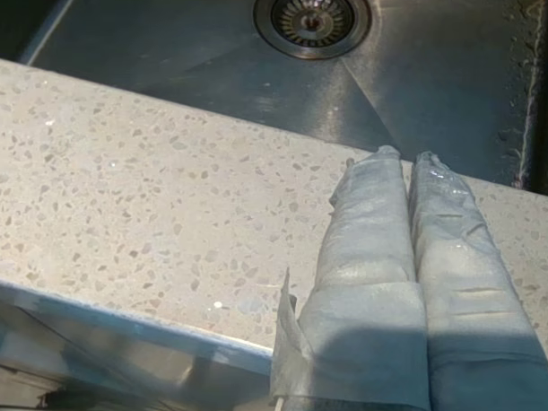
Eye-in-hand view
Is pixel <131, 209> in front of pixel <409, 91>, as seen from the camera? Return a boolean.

true

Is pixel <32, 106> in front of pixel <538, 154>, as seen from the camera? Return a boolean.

true

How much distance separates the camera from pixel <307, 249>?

0.235 m

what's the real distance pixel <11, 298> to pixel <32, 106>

0.086 m

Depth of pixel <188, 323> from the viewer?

0.222 m

